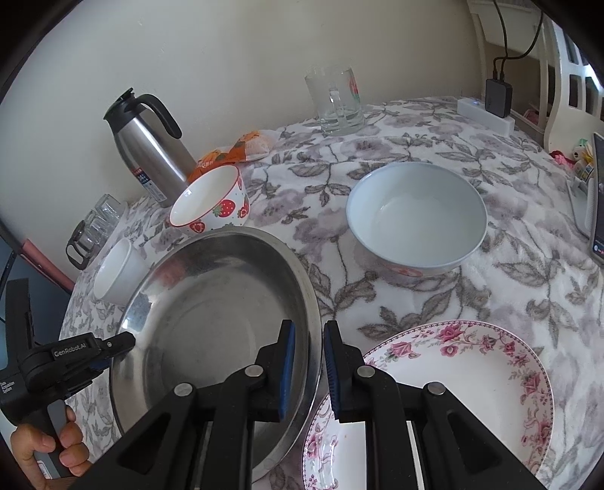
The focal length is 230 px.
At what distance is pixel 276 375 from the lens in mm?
75

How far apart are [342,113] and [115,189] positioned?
740 millimetres

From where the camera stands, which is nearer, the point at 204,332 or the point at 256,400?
the point at 256,400

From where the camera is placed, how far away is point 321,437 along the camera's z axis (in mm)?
121

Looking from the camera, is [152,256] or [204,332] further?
[152,256]

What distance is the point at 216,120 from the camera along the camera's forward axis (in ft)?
1.469

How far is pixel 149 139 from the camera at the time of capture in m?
0.320

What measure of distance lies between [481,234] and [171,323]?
0.285m

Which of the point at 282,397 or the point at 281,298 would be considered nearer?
the point at 282,397

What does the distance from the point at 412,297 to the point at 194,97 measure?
583 millimetres

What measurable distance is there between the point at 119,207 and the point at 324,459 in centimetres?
78.1

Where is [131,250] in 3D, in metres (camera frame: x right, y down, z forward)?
(-0.257, -0.022, 0.269)

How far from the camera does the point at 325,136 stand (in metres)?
0.360

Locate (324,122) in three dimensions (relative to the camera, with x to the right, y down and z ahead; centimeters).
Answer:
(3.1, -24.8, 34.5)

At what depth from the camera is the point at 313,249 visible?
0.233m

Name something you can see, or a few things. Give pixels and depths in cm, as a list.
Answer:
- rose-patterned plate [472,377]: 11.9 cm
- steel plate [219,320]: 18.6 cm

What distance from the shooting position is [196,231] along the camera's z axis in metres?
0.246

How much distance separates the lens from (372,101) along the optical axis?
0.416 metres
